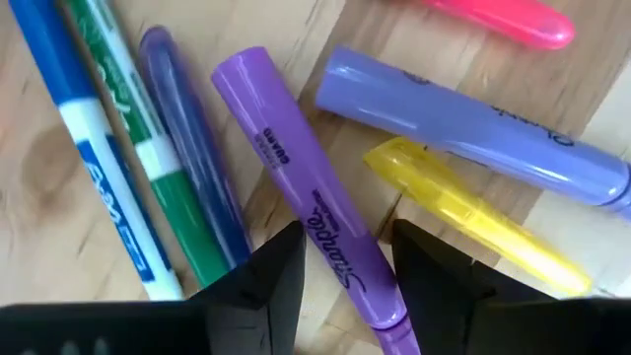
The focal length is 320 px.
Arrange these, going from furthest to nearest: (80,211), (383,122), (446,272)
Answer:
(80,211), (383,122), (446,272)

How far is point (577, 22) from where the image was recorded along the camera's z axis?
9.8cm

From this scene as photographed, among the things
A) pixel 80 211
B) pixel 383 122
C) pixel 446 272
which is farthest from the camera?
pixel 80 211

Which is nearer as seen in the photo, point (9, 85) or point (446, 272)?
point (446, 272)

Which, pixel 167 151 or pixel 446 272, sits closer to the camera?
pixel 446 272

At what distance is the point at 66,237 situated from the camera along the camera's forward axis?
0.367ft

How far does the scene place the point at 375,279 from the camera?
3.86 inches

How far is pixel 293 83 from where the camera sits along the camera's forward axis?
102 millimetres

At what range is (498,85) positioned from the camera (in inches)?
3.99

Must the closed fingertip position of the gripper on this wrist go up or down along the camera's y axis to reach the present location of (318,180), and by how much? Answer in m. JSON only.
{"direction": "up", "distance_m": 0.018}

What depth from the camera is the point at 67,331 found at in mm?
36

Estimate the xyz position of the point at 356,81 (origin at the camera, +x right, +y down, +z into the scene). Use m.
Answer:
(0.010, -0.027, 0.087)

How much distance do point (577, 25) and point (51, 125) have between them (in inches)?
6.76

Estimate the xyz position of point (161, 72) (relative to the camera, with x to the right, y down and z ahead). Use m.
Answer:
(-0.046, -0.031, 0.093)

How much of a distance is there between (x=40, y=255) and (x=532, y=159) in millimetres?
165

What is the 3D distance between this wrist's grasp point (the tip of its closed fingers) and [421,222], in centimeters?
2.5

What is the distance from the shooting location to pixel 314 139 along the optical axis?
94 mm

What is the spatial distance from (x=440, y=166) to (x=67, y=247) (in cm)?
13.2

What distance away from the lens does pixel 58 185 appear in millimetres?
109

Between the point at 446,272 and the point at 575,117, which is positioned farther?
the point at 575,117

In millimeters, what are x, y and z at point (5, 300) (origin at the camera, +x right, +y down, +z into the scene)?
(-115, 44, 116)

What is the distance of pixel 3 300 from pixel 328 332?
11.9 cm

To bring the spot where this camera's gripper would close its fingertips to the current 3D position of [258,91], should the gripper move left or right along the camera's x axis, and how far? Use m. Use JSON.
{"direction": "left", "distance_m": 0.027}

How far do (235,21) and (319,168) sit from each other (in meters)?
0.054

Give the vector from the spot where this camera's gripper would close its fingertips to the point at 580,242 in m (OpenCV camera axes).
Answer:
(0.080, 0.003, 0.000)

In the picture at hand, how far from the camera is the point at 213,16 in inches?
3.90

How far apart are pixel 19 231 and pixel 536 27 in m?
0.182
